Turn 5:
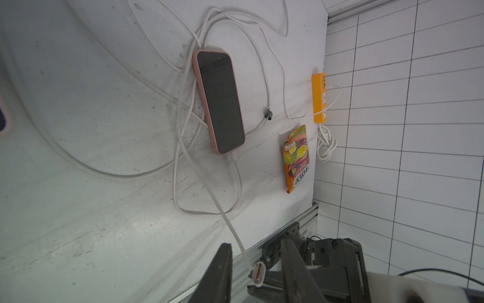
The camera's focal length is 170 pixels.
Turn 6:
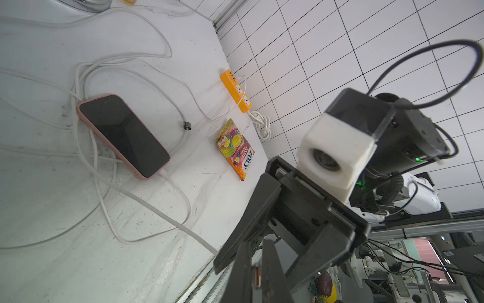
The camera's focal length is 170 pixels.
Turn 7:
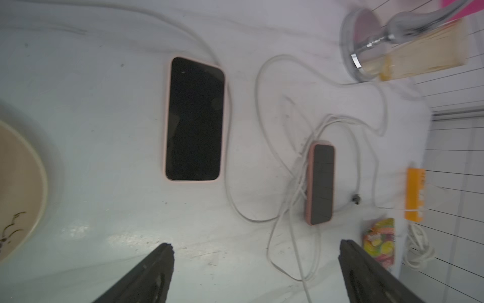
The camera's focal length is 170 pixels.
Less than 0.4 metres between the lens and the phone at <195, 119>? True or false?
true

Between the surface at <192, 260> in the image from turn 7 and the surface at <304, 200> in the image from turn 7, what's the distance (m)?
0.222 metres

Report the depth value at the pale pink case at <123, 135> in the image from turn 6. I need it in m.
0.296 metres

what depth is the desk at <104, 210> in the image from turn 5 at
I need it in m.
0.184 metres

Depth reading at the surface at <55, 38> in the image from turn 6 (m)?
0.273 metres

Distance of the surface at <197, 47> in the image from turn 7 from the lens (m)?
0.230 metres

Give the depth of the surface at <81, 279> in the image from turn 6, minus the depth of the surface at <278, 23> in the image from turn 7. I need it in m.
-0.075 metres

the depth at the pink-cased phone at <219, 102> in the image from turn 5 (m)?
0.273 metres

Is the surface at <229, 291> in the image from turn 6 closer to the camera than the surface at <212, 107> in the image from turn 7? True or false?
true

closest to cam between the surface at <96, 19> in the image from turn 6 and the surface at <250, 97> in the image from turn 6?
the surface at <96, 19> in the image from turn 6

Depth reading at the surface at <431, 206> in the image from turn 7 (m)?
0.573 metres

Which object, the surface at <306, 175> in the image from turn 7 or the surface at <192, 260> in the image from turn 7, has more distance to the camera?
the surface at <306, 175> in the image from turn 7

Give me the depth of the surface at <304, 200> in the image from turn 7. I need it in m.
0.339 metres

